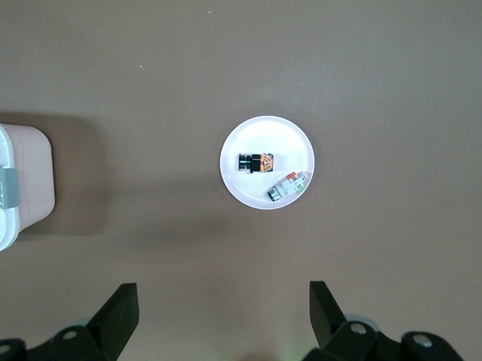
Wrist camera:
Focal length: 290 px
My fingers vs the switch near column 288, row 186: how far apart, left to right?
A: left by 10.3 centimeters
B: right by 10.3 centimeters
B
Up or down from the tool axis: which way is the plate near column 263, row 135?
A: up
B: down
A
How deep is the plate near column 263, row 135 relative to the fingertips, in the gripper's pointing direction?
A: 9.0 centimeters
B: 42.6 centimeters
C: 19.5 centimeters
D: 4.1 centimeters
B
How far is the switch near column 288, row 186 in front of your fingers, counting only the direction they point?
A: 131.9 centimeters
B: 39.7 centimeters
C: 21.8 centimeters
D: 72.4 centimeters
B
